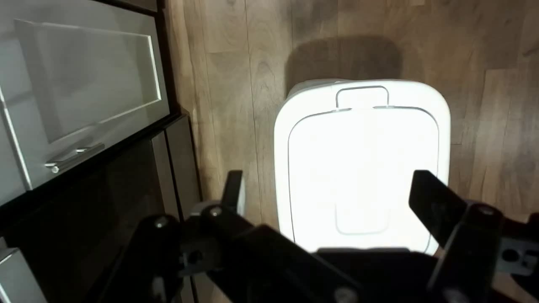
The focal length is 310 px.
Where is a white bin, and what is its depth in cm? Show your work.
Position in the image: (361, 166)
Opposite edges: (274, 163), (449, 168)
Span in the image = √((449 − 274)² + (168 − 163)²) = 175 px
Real span ≈ 31.4 cm
Depth = focal length × real span / span in the image = 310 × 31.4 / 175 = 55.6 cm
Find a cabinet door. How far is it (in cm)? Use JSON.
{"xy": [97, 72], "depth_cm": 63.0}
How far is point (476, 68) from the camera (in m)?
1.055
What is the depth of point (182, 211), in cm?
99.3
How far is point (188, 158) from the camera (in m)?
1.079
